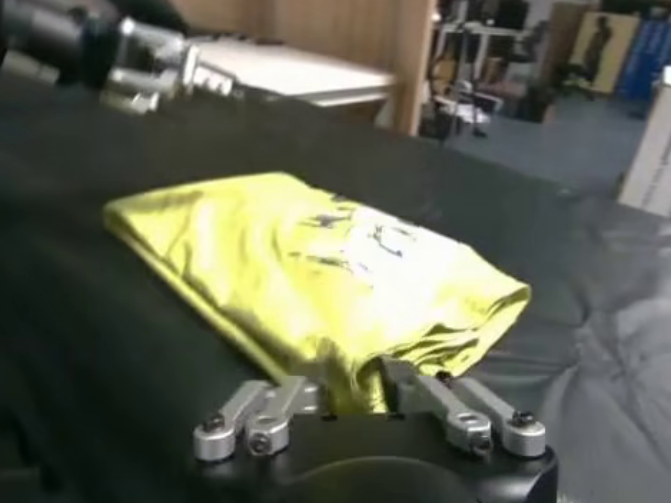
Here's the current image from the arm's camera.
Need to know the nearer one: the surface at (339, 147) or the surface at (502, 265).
The surface at (502, 265).
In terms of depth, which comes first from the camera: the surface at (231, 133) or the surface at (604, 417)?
The surface at (604, 417).
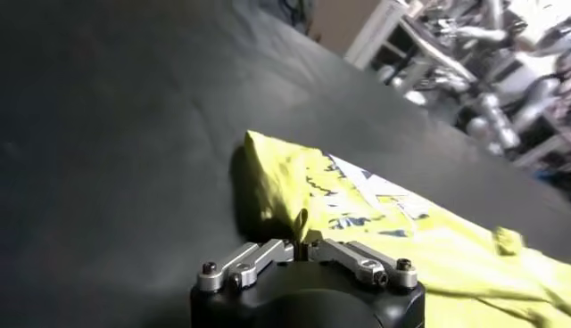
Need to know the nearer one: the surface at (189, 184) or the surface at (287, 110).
The surface at (189, 184).
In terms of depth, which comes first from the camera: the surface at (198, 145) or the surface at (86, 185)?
The surface at (86, 185).
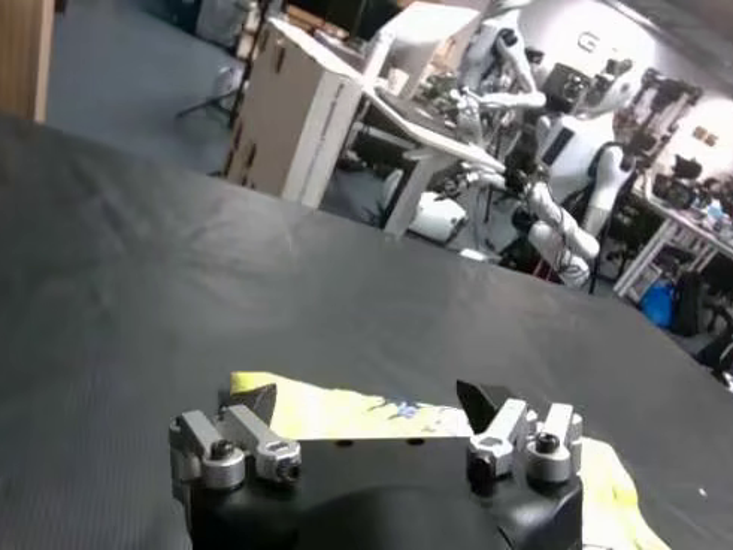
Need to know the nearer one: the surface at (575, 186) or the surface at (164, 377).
The surface at (164, 377).
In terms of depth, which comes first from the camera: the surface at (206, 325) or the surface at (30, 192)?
The surface at (206, 325).
